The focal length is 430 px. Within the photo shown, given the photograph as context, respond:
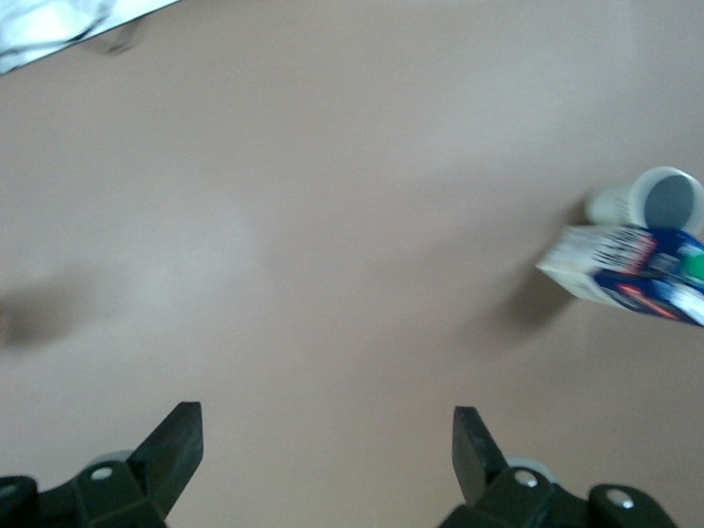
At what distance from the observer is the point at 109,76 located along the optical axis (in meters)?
0.529

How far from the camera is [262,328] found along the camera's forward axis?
574mm

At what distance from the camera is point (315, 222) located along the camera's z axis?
0.563m

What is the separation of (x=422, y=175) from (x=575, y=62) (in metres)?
0.253

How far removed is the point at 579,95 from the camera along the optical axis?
56.6 cm

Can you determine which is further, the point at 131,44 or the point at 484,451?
the point at 131,44

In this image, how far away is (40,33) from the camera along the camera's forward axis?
1.700 feet

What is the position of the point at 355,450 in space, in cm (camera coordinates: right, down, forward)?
(0.1, 25.6, 59.9)

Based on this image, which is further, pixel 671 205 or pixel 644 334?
pixel 644 334

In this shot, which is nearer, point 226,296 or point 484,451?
point 484,451

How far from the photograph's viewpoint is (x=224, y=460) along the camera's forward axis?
0.590 meters

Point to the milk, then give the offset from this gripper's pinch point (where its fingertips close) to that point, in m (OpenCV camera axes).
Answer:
[633,276], offset (0.296, -0.054, 0.271)

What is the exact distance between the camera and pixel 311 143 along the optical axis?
1.811ft

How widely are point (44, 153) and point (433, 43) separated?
51.6 centimetres

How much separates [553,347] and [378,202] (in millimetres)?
320

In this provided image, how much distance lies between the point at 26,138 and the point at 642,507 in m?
0.682

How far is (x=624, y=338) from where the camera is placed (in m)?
0.605

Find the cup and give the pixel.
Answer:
(667, 197)

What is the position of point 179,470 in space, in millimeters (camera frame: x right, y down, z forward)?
(-54, 62, 131)
